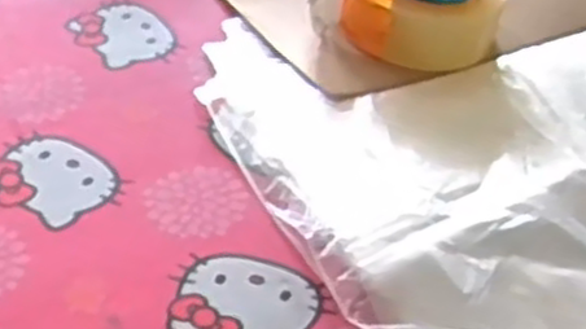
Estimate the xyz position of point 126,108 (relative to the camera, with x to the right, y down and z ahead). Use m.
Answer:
(-0.121, -0.041, 0.659)

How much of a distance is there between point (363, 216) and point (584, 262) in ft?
0.456

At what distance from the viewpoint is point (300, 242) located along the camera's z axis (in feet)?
1.894

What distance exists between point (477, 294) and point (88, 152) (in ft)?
0.891

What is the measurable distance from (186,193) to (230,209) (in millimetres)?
32

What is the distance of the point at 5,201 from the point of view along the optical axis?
58.2cm

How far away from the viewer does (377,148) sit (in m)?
0.634

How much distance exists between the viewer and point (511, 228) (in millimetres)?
591

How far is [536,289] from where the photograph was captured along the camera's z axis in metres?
0.571

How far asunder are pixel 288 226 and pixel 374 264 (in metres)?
0.062

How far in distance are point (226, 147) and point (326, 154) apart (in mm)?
70

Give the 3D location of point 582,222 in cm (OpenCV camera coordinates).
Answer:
(18.6, 3.7, 60.7)

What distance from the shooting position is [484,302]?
55.2 centimetres

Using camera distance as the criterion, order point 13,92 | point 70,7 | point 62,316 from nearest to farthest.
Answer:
1. point 62,316
2. point 13,92
3. point 70,7

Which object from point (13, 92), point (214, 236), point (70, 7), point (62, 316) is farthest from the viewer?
point (70, 7)

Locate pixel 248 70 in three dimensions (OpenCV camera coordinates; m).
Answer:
(-0.035, -0.072, 0.698)

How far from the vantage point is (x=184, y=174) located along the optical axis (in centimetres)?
61.8

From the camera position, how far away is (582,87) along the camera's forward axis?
0.718 meters

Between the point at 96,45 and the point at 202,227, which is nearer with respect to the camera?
the point at 202,227

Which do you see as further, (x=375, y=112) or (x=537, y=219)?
(x=375, y=112)

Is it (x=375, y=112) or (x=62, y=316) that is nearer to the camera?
(x=62, y=316)

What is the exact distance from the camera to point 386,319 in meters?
0.535

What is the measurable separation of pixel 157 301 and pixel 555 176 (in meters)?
0.281
